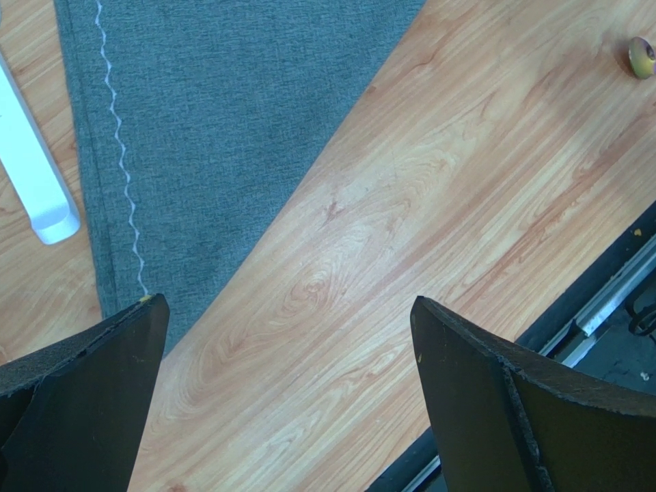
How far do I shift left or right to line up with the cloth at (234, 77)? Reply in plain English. Relative to the jaws, the side-to-side position of the cloth at (234, 77) is 1.9 inches to the left.
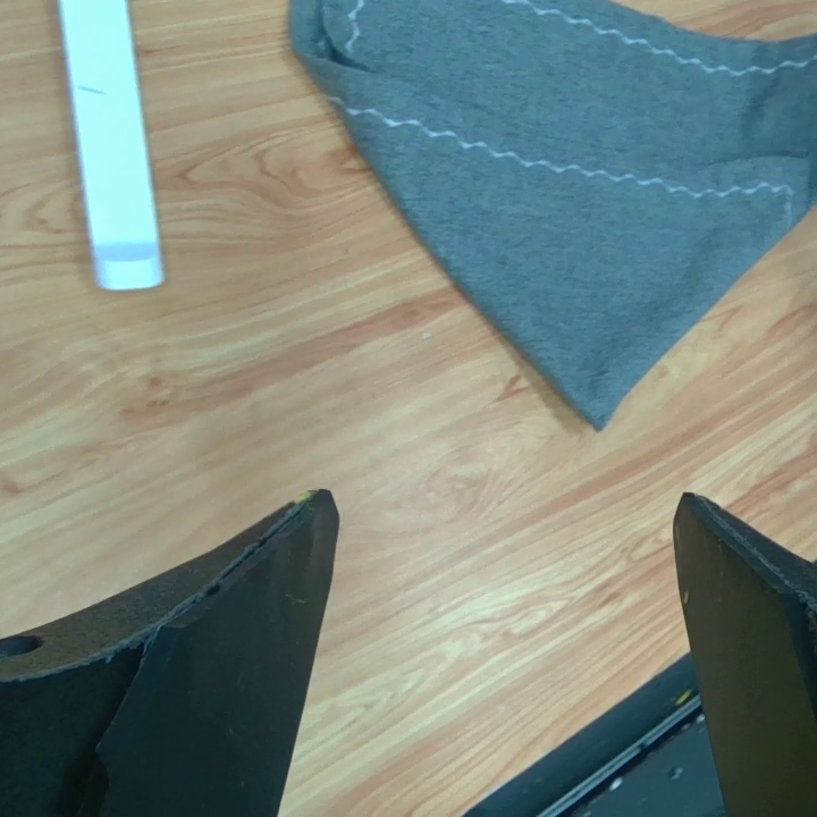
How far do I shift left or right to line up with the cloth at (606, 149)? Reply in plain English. Relative to the jaws, the side-to-side position of the cloth at (606, 149) is 2.5 inches to the right.
